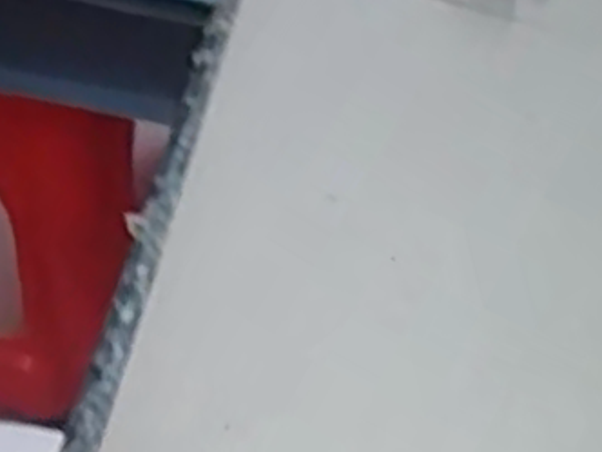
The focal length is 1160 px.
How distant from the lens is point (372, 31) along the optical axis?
445mm

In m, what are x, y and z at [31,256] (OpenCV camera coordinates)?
(-0.182, 0.021, 0.797)

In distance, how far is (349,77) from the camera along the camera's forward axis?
45.2cm

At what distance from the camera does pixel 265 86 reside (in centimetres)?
46.1

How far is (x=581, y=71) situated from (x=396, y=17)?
0.239ft

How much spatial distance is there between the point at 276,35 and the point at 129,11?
0.158 metres

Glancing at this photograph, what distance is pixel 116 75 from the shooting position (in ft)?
2.133

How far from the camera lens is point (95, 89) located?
0.668 metres

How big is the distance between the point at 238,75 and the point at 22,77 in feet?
0.825

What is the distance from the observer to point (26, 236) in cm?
79.3

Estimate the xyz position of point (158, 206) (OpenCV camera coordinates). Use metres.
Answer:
(-0.045, -0.006, 0.368)

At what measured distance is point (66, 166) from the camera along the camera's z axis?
0.763m

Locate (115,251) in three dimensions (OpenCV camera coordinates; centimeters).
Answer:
(-12.3, 1.7, 78.1)

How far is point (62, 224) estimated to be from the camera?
0.783 metres

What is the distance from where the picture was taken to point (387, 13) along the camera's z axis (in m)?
0.440
